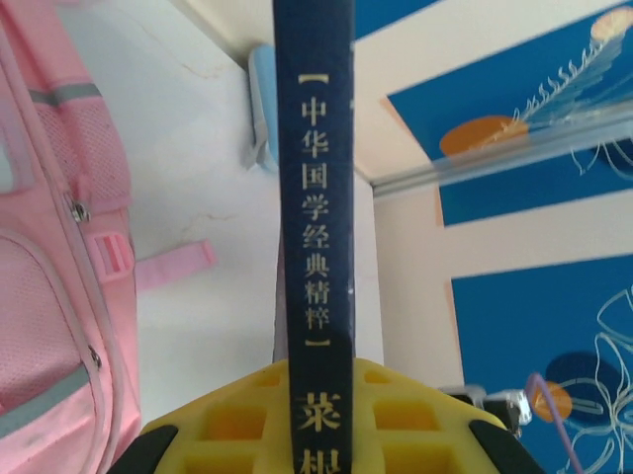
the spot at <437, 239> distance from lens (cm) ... 81.3
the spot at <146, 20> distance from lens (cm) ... 39.6
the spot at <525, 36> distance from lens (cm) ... 52.5
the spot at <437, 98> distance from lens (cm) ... 64.0
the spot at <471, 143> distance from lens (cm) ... 76.6
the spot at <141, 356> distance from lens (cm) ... 31.7
